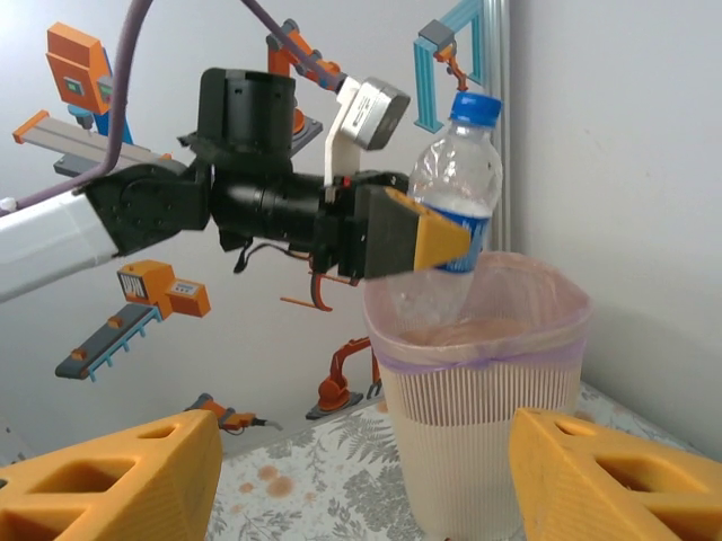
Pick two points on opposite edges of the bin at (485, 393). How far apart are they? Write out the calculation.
Actual size ≈ 21.6 cm
Edge pixels: (390, 419), (580, 375)
Size in pixels = √((580 − 390)² + (419 − 375)²) = 195 px
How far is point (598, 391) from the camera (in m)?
0.787
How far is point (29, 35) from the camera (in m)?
0.551
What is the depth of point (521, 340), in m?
0.428
